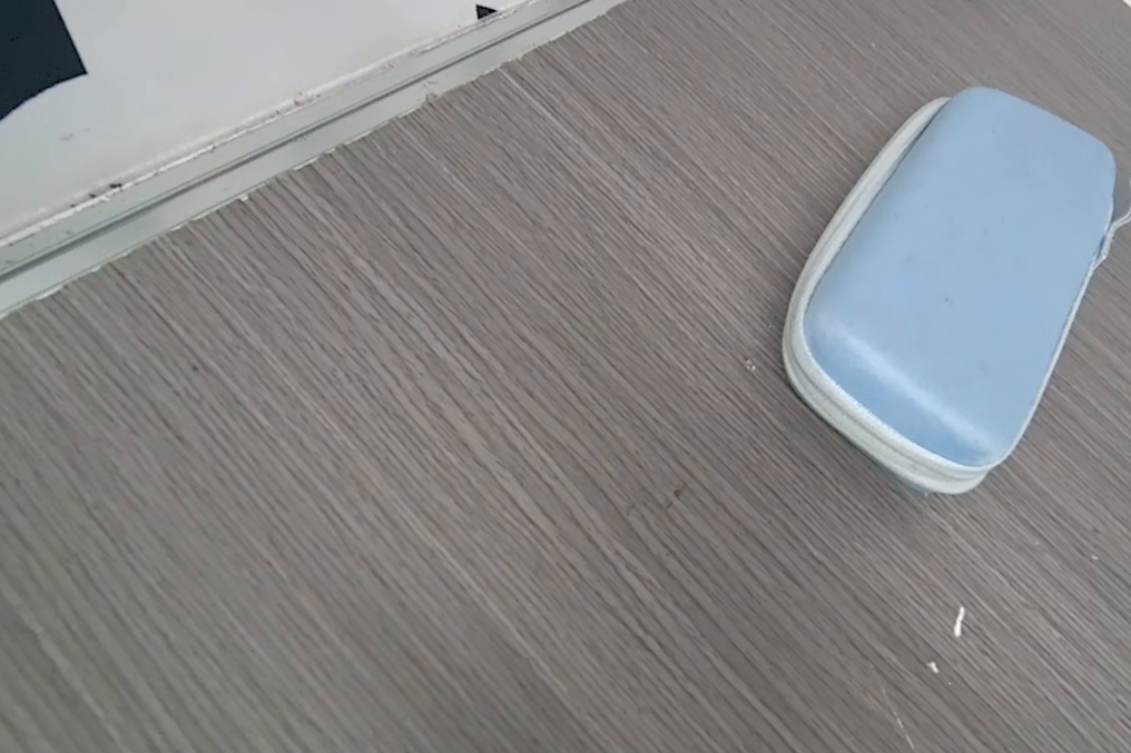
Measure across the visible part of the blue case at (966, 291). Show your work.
Real span ≈ 8.1 cm
Edges: (830, 226), (1065, 338)
Span in pixels = √((1065 − 830)² + (338 − 226)²) = 260 px
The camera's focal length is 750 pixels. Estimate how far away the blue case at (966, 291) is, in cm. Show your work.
Distance = focal length × real span / span in pixels = 750 × 8.1 / 260 = 23.4 cm
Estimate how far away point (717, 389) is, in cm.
24.4
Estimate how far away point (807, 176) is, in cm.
29.9
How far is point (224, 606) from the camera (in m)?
0.182
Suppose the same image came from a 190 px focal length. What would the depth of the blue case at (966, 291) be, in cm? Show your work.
Distance = focal length × real span / span in pixels = 190 × 8.1 / 260 = 5.9 cm
